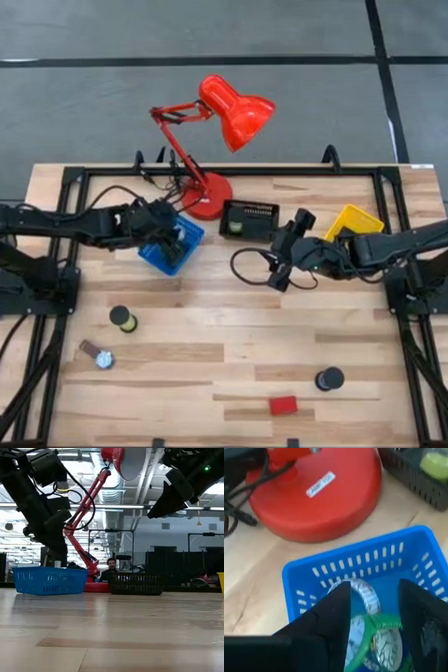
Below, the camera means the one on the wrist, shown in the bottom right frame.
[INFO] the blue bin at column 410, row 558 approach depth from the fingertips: 3.3 inches
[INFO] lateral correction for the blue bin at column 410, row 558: right
